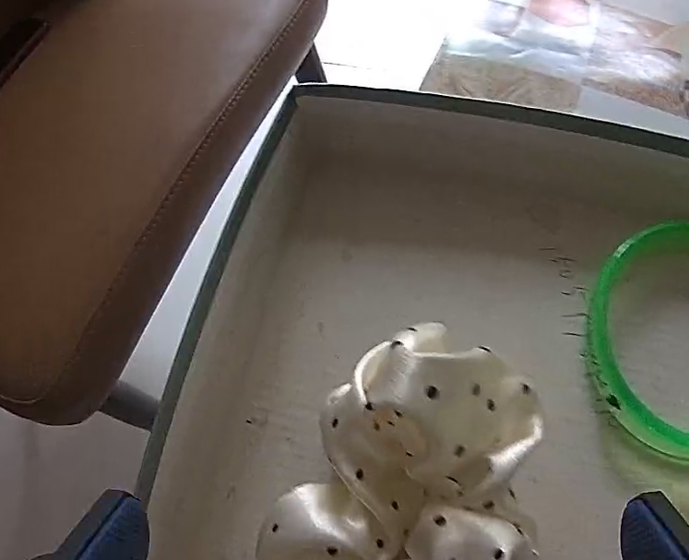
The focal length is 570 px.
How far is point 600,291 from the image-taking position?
163 mm

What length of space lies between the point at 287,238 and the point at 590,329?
10.6 cm

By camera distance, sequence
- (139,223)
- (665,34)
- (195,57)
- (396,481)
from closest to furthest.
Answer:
(396,481), (665,34), (139,223), (195,57)

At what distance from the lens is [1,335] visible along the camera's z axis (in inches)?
14.90

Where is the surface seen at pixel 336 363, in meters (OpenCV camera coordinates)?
(-0.003, 0.026, 0.181)

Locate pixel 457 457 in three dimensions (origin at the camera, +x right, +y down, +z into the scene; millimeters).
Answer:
(24, 38, 117)

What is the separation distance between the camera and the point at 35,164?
44.3cm

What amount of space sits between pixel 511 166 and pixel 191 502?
0.153 m

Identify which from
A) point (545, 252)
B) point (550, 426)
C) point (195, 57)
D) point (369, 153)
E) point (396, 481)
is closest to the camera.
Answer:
point (396, 481)

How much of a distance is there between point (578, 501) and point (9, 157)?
1.721 feet

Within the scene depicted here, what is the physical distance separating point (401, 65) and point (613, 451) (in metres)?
0.992

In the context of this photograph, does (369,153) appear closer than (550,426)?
No

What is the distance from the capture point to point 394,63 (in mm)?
1034

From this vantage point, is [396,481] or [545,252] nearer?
[396,481]

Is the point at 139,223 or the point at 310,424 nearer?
the point at 310,424

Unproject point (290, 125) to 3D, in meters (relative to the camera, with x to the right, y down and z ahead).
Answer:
(-0.019, -0.053, 0.191)

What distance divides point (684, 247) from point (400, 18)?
1056mm

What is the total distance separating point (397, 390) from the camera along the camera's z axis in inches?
4.58

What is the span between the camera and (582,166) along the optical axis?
17.8 cm

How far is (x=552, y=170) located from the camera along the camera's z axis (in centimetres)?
18.4

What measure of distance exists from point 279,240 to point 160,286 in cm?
24.2

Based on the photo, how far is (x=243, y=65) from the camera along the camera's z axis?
17.66 inches

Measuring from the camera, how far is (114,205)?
403 millimetres
